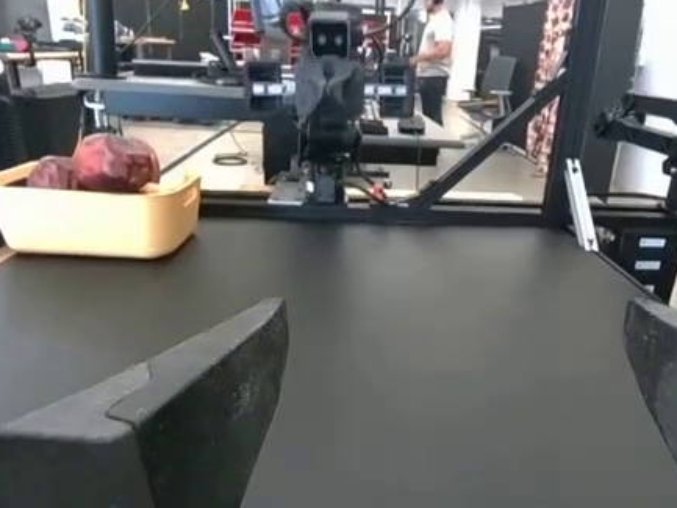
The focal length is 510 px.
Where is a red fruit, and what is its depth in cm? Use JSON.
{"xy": [53, 174], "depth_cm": 53.0}
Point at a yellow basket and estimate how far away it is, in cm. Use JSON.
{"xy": [57, 221], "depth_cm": 53.5}
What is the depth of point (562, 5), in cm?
388.2
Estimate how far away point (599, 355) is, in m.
0.463
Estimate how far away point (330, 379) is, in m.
0.399
